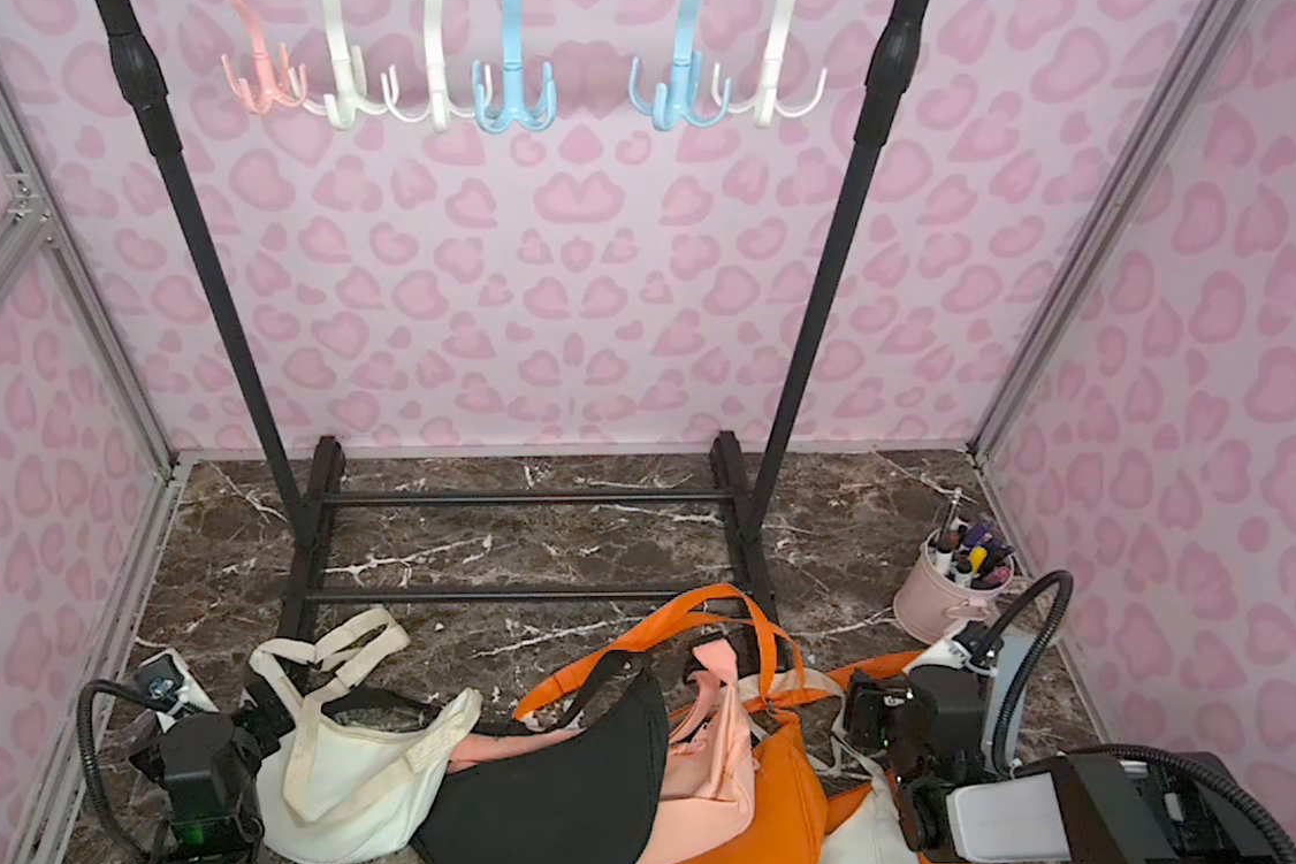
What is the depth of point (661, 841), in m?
0.799
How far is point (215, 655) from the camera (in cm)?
102.6
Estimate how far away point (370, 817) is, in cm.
85.0
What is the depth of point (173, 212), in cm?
73.1
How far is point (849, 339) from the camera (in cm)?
112.9
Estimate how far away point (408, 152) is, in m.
0.946
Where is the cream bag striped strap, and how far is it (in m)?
(330, 789), 0.898 m
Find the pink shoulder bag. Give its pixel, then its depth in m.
(709, 787), 0.820 m
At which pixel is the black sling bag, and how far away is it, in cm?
(532, 826), 85.4 cm
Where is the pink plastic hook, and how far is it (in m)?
(269, 91), 0.659 m
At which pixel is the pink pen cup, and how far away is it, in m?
(960, 573), 0.930 m
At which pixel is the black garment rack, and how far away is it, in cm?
(314, 465), 120.1 cm
